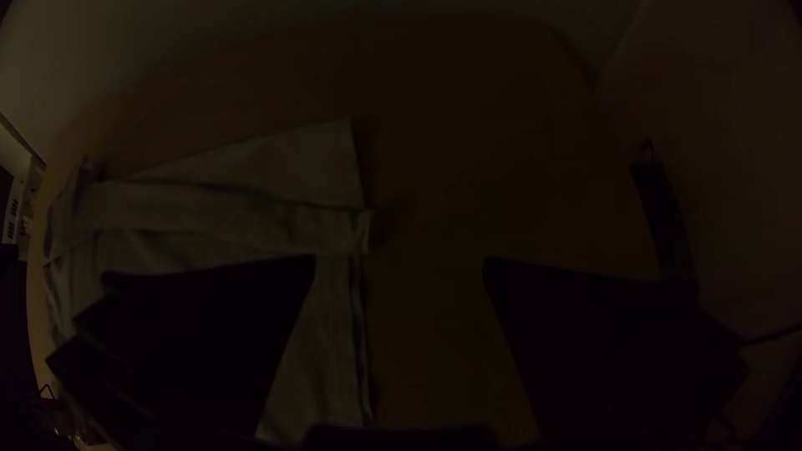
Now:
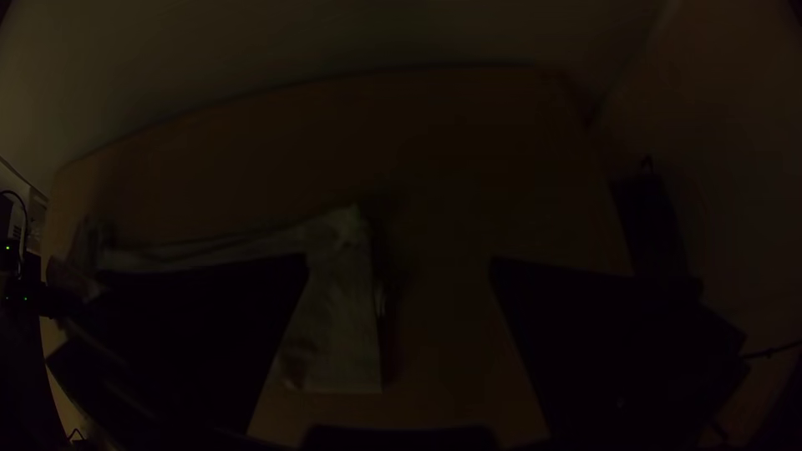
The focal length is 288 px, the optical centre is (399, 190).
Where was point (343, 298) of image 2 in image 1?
[329, 196]
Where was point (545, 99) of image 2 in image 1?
[537, 42]
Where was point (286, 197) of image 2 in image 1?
[283, 110]
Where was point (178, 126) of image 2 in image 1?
[186, 68]
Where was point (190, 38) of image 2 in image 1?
out of view
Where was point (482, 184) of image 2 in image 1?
[475, 99]
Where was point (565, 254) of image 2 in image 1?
[566, 168]
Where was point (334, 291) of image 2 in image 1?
[320, 188]
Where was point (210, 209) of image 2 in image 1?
[208, 127]
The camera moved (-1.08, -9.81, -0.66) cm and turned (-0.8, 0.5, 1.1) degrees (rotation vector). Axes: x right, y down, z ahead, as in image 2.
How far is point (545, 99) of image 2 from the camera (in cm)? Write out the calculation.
In image 1: (537, 42)
Lens distortion: too large to triangulate
Depth by eye ≈ 35.1 cm
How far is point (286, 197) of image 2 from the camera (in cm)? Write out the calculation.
In image 1: (283, 110)
Lens distortion: too large to triangulate
Depth by eye ≈ 29.6 cm
